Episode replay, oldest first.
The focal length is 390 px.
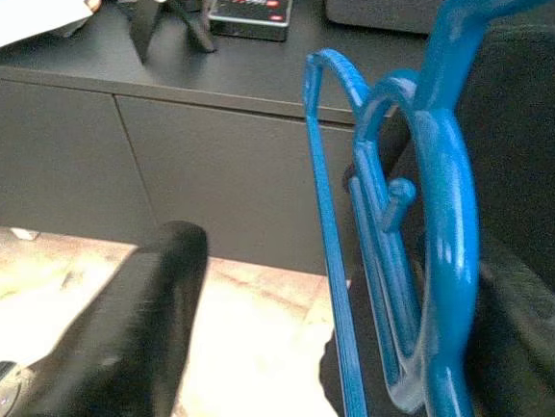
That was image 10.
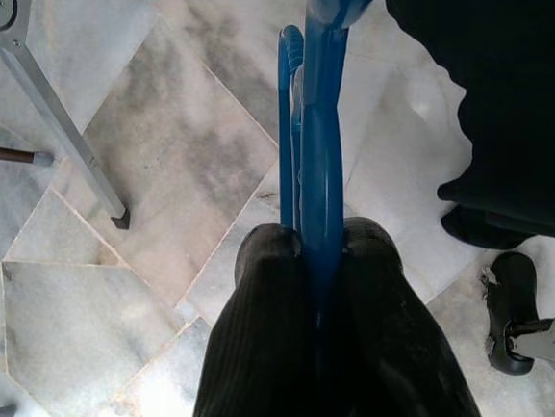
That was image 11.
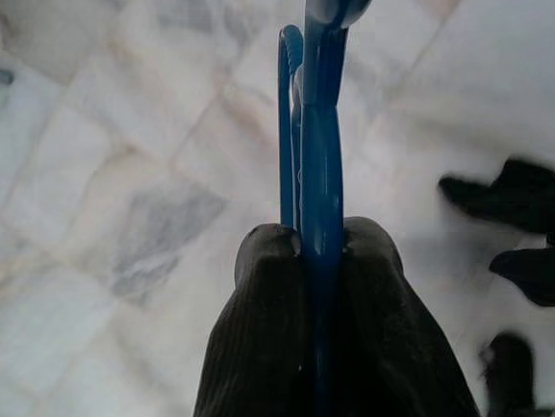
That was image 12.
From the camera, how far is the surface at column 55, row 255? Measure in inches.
27.8
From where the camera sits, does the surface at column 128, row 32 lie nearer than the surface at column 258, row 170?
No
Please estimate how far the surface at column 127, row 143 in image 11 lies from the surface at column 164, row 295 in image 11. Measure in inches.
10.4
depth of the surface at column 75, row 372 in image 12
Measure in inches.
26.3
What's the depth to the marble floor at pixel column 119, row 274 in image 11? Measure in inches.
26.4
